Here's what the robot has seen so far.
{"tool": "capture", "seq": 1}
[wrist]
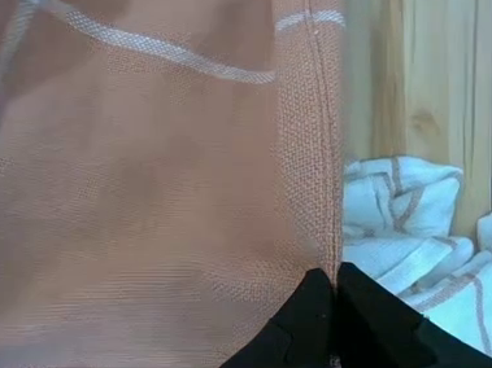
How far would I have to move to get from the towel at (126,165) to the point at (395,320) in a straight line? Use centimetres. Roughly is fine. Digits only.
14
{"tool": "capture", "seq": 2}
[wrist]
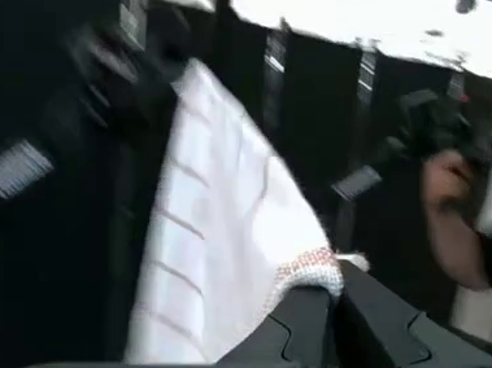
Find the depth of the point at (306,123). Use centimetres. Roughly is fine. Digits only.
126
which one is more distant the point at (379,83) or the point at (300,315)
point at (379,83)
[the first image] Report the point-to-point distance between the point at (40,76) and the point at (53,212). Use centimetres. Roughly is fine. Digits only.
6
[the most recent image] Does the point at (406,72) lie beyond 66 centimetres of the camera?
Yes.
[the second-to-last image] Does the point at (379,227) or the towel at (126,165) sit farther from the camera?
point at (379,227)
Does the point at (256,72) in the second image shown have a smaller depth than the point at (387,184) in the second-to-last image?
No.
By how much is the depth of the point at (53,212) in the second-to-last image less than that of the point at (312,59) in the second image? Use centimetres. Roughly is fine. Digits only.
108
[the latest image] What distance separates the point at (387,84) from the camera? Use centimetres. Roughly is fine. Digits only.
135
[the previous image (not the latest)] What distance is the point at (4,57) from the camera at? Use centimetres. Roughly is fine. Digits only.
19
